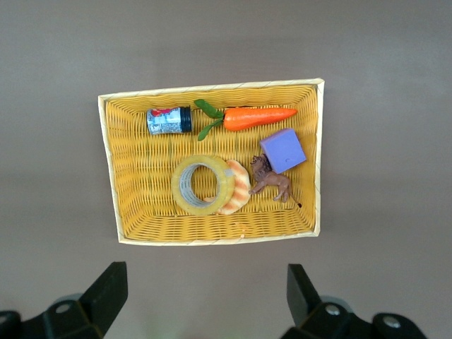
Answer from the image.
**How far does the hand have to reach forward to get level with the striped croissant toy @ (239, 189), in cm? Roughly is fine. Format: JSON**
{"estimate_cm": 37}

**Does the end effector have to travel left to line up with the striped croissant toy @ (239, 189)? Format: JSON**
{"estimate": false}

